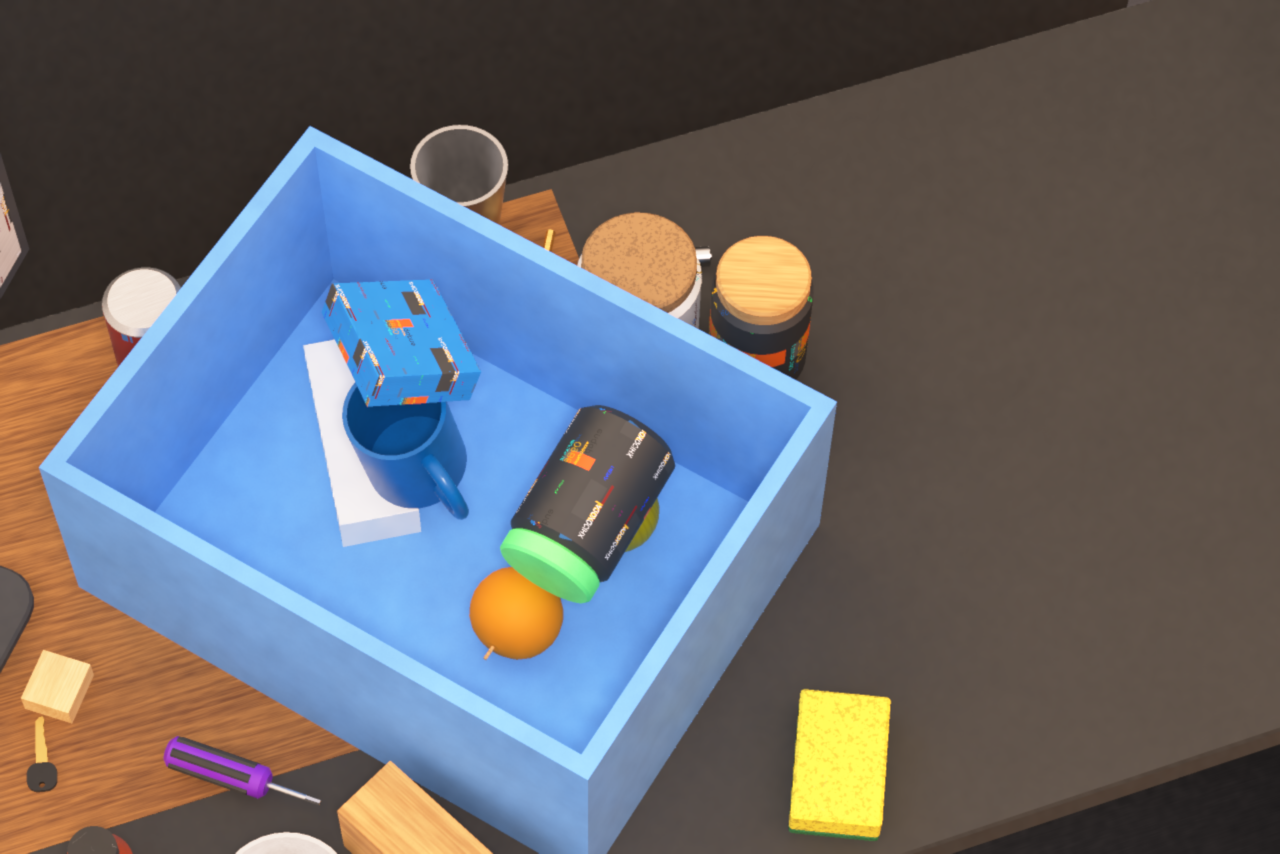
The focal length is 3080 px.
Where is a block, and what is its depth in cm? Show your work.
Location: (57, 686)
Edges: (45, 714), (70, 658)
Size in the image = √((70 - 45)² + (714 - 658)²) = 61 px
Real size ≈ 4.0 cm
Depth = focal length · real size / size in the image = 3080 · 4.0 / 61 = 202.0 cm
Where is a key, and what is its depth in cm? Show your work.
Location: (42, 764)
Edges: (42, 717), (42, 791)
Size in the image = 791 - 717 = 74 px
Real size ≈ 4.9 cm
Depth = focal length · real size / size in the image = 3080 · 4.9 / 74 = 203.9 cm
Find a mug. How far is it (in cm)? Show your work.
Location: (408, 451)
Edges: (349, 438), (465, 464)
Size in the image = √((465 - 349)² + (464 - 438)²) = 119 px
Real size ≈ 7.9 cm
Depth = focal length · real size / size in the image = 3080 · 7.9 / 119 = 204.5 cm
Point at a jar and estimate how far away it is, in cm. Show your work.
Location: (587, 503)
Edges: (537, 585), (637, 420)
Size in the image = √((637 - 537)² + (585 - 420)²) = 193 px
Real size ≈ 12.5 cm
Depth = focal length · real size / size in the image = 3080 · 12.5 / 193 = 199.5 cm
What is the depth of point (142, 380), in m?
1.962
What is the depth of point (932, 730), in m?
2.021
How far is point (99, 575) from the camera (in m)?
2.018
